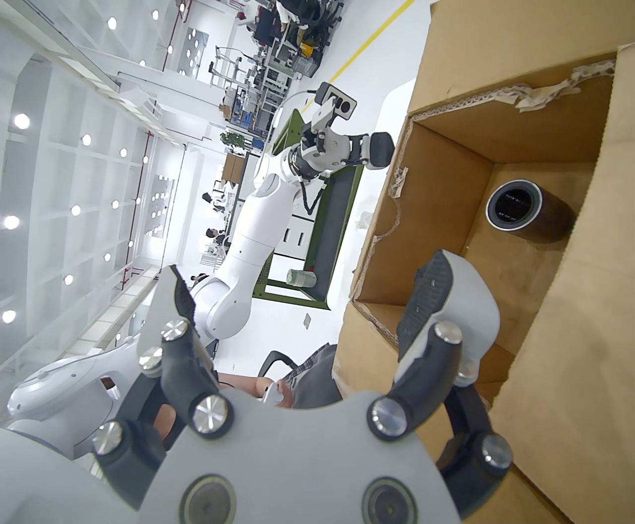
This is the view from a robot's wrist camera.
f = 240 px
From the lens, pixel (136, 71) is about 4.73 m away.
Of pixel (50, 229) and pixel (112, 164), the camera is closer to pixel (50, 229).
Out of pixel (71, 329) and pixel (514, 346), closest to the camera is pixel (514, 346).
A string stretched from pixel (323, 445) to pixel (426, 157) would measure 0.30 m.
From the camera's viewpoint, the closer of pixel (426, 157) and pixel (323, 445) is pixel (323, 445).
